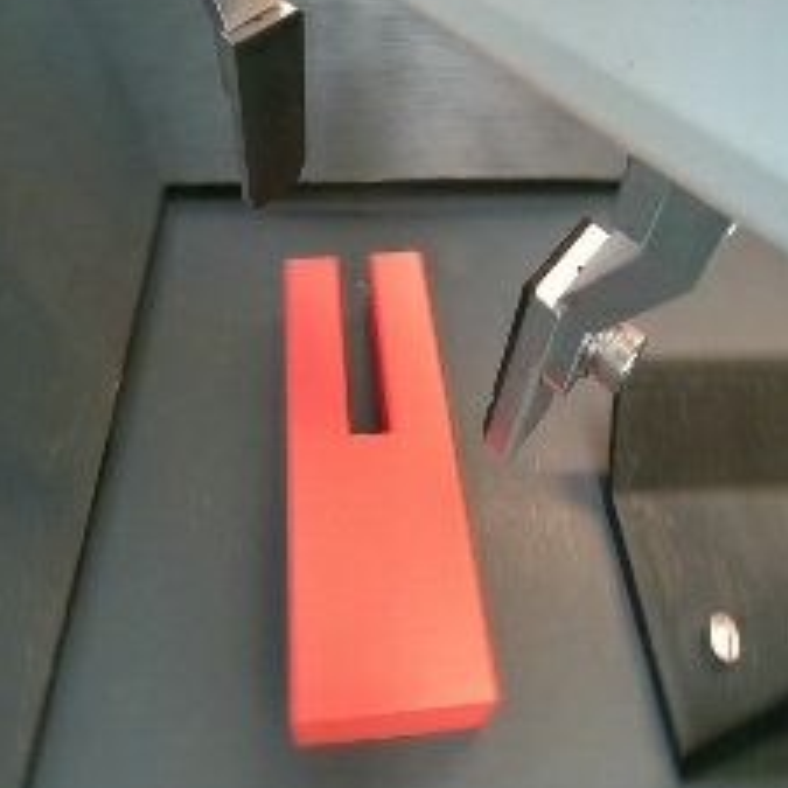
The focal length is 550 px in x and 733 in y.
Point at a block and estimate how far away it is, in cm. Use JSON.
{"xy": [390, 635], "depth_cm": 17.3}
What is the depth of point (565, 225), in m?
0.301
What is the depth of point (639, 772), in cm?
17.7
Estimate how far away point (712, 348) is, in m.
0.261
